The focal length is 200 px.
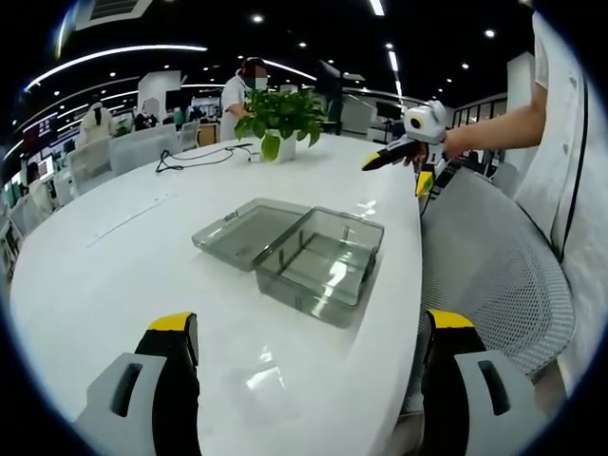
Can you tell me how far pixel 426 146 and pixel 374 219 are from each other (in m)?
0.184

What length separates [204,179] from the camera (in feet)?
1.781

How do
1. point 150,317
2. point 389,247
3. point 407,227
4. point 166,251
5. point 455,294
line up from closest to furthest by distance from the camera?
point 150,317, point 455,294, point 166,251, point 389,247, point 407,227

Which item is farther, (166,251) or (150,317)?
(166,251)

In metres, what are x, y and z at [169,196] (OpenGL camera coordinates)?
(-0.367, 0.082, -0.433)

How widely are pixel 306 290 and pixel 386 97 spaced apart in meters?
6.080

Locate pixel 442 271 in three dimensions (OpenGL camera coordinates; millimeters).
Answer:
(203, -67, -250)

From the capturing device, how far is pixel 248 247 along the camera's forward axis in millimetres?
251

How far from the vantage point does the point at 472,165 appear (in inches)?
83.28

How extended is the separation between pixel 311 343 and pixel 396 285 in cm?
14.2

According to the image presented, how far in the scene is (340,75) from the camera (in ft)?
5.510

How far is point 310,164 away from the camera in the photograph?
72.5 cm

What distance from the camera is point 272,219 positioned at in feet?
1.050

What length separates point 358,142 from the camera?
1568 mm

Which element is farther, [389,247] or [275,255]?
[389,247]

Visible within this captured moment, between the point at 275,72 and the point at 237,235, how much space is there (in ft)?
19.266

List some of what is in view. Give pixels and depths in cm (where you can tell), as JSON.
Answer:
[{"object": "mesh chair", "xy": [494, 275]}, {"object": "box", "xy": [309, 251], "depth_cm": 29.5}]

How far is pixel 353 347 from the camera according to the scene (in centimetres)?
17.1
